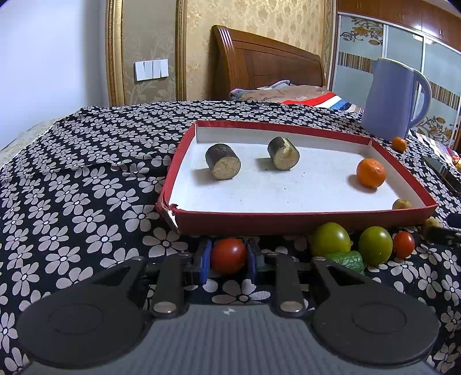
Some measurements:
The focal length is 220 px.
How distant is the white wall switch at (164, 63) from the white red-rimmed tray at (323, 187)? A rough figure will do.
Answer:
~960 mm.
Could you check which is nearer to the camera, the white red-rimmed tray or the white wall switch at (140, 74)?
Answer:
The white red-rimmed tray.
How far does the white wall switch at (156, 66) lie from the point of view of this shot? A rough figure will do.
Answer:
~840 mm.
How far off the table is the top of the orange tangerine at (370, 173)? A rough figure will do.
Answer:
~35 mm.
